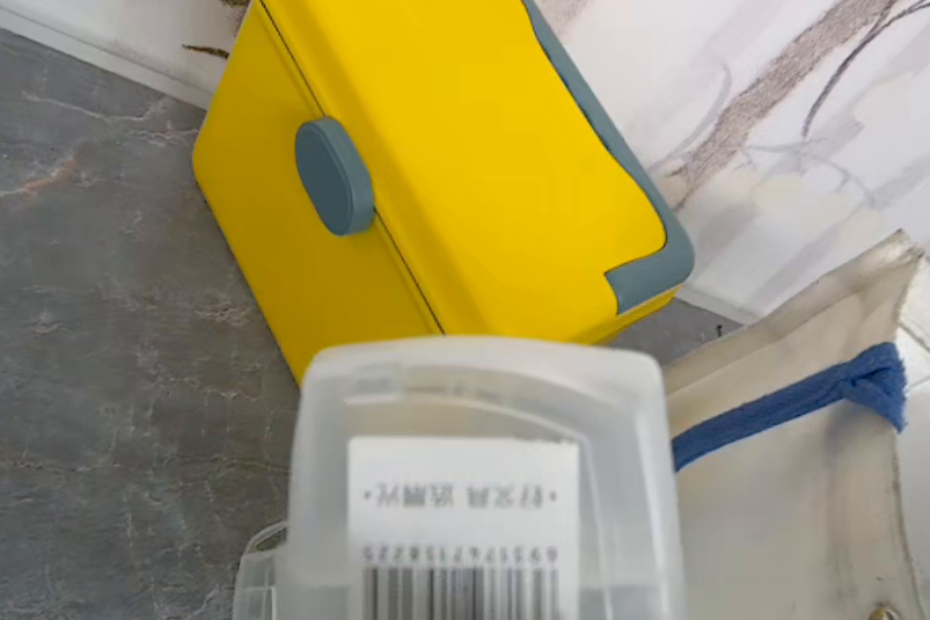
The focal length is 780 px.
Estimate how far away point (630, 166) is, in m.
0.39
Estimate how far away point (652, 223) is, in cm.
37.5
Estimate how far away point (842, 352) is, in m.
0.31
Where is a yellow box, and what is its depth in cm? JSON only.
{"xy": [424, 182], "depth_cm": 30.1}
